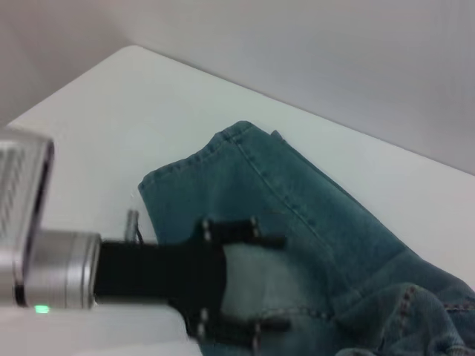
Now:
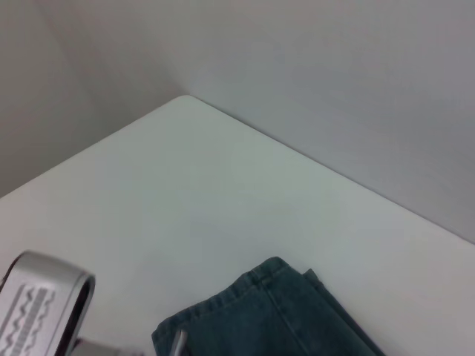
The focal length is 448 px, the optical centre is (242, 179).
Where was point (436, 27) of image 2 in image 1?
out of view
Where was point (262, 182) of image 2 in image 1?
[213, 120]
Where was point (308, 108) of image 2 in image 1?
[250, 36]
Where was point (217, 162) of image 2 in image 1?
[166, 106]
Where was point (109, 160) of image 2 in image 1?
[55, 116]
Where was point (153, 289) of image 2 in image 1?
[108, 233]
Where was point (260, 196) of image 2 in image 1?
[211, 133]
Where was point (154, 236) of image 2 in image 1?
[106, 183]
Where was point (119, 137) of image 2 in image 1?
[64, 93]
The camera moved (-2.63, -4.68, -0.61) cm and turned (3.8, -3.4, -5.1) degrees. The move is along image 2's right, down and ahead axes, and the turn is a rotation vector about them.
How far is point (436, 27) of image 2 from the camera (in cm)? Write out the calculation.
In image 1: out of view, so can't triangulate
Estimated depth ≈ 34.7 cm
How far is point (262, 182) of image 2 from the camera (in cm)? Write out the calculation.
In image 1: (213, 120)
Lens distortion: small
Corrected for the turn = (213, 120) rotated by (-3.8, 3.4, 5.1) degrees = (244, 149)
Parallax in y = 149 − 182 = -33 px
Pixels from centre = 149 − 179 = -30 px
Depth = (focal length × move down − pixels from centre × move ahead) / parallax = (448 × (-4.68) − (-30) × (-0.61)) / (-33) = (-2096.64 − 18.3) / (-33) = -2114.94 / (-33) = 64.1 cm
